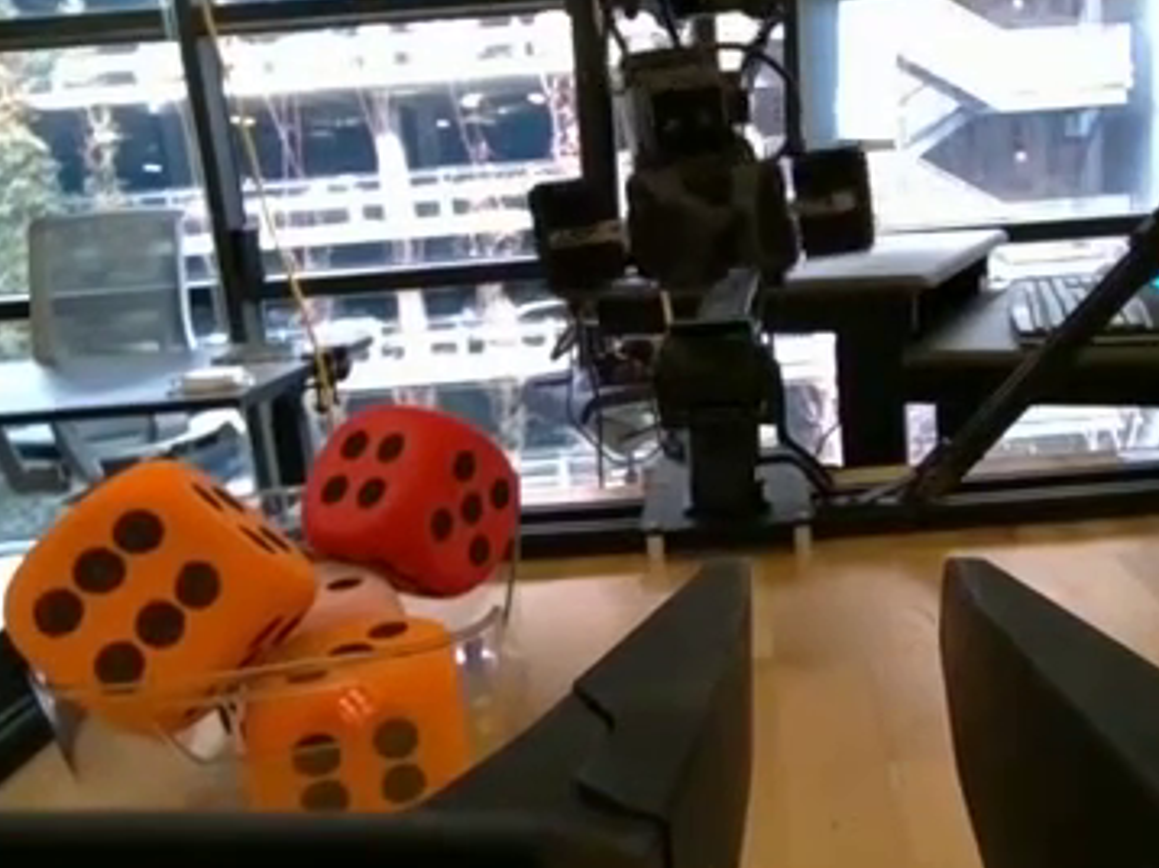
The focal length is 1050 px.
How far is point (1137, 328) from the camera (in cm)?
87.9
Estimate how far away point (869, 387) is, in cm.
118.9
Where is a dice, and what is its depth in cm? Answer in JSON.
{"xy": [416, 487], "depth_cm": 51.1}
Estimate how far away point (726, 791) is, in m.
0.081
